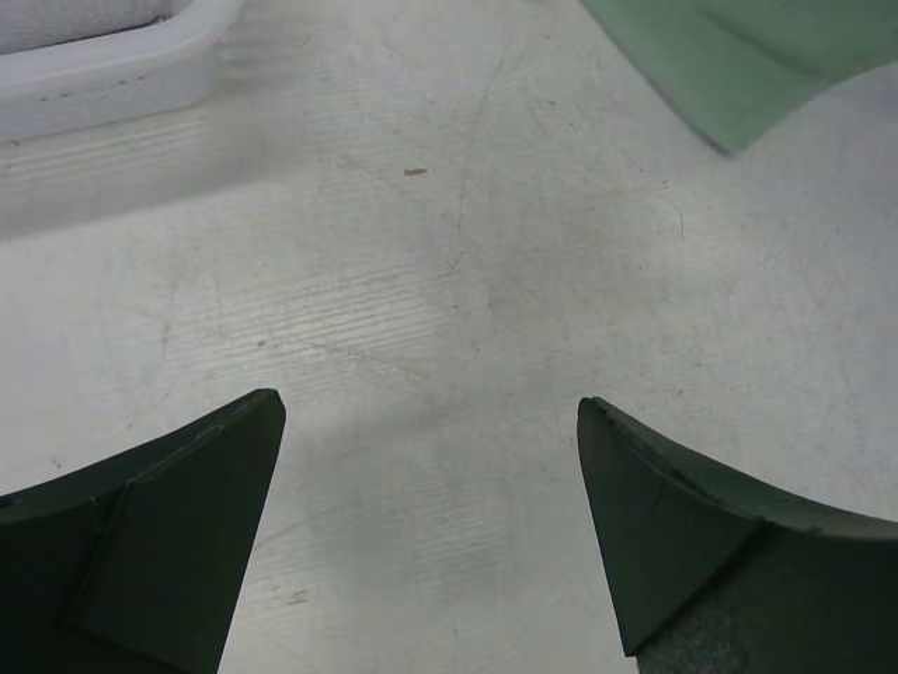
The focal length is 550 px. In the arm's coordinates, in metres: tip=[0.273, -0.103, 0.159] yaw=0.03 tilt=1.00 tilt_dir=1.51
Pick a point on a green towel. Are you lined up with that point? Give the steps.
Green towel: pixel (730, 63)
Spot straight below the gripper: (400, 404)
Offset right in the image ≈ 0.196 m
Offset up in the image ≈ 0.208 m
Image right, in the arm's axes = (cos(yaw), sin(yaw)) = (cos(0.03), sin(0.03)) = (1.000, 0.030)
Image up, in the arm's axes = (-sin(yaw), cos(yaw)) = (-0.030, 1.000)
Move = offset right × image right + offset up × image up = 0.196 × (1.000, 0.030) + 0.208 × (-0.030, 1.000) = (0.190, 0.214) m
Goal = tip + move = (0.273, -0.103) + (0.190, 0.214) = (0.463, 0.111) m
Distance to move = √(0.190² + 0.214²) = 0.286 m
Lined up (within 0.02 m)? 0.286 ≥ 0.02, so no
